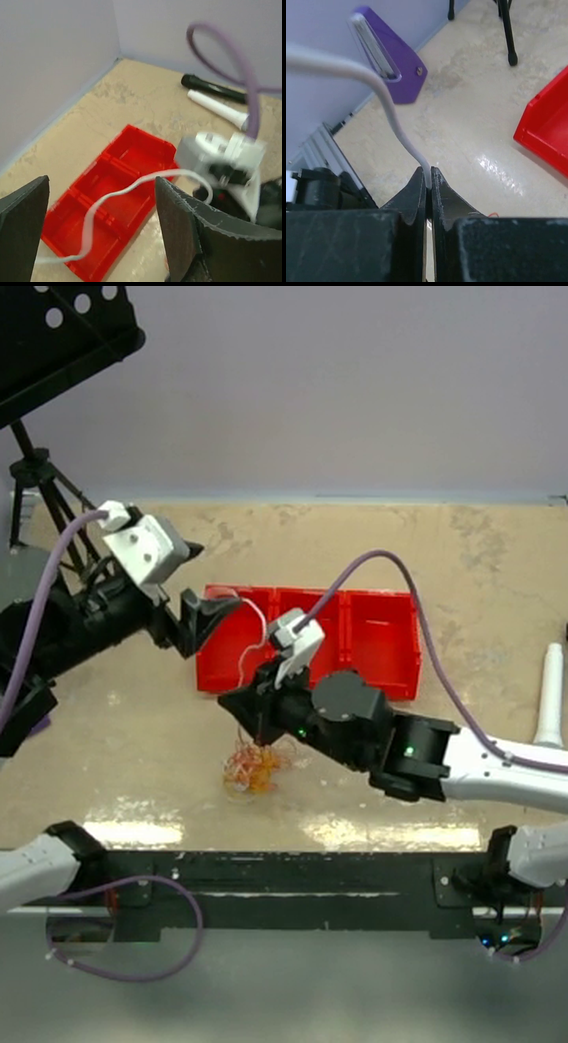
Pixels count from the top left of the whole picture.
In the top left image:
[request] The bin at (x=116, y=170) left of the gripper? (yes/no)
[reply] No
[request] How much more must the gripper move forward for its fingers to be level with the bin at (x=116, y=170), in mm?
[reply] ~254mm
